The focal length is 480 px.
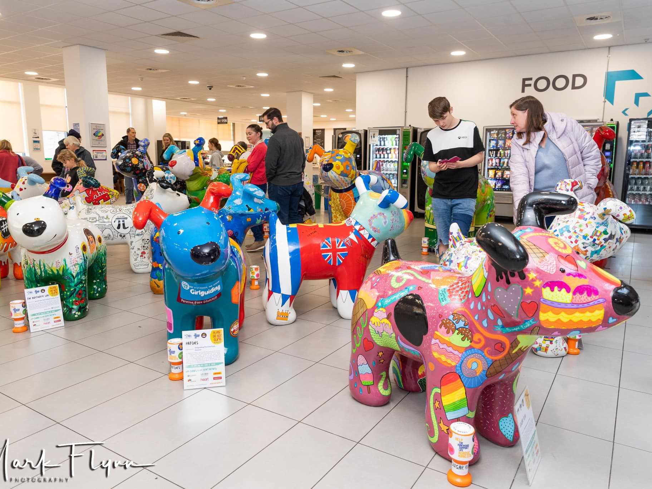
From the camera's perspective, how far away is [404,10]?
19.5 feet

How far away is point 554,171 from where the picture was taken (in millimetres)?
3349

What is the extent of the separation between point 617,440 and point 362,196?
7.04 ft

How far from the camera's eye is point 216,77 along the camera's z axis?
11026mm

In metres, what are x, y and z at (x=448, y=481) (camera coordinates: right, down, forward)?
(0.47, 0.92, 1.86)

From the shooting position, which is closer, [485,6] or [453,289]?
[453,289]

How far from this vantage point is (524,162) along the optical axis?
11.1 ft

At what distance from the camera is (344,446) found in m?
2.08

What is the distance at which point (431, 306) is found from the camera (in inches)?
75.7

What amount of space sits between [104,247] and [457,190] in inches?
119

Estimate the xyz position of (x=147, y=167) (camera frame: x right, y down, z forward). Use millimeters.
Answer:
(-1952, -845, 5228)

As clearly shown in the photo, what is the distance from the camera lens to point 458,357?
183 cm

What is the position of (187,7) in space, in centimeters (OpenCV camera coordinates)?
(-168, -288, 581)

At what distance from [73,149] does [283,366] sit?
507 cm

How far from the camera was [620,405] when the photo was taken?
2457mm

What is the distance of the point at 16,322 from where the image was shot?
10.9ft

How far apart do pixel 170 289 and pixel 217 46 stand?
253 inches

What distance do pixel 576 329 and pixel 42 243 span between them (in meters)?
3.17

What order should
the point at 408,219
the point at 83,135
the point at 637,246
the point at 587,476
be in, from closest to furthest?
the point at 587,476 → the point at 408,219 → the point at 637,246 → the point at 83,135

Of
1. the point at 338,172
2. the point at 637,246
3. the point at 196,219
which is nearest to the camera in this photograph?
the point at 196,219

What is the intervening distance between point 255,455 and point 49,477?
802 mm

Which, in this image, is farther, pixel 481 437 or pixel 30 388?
pixel 30 388

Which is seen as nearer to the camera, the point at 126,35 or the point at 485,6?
the point at 485,6
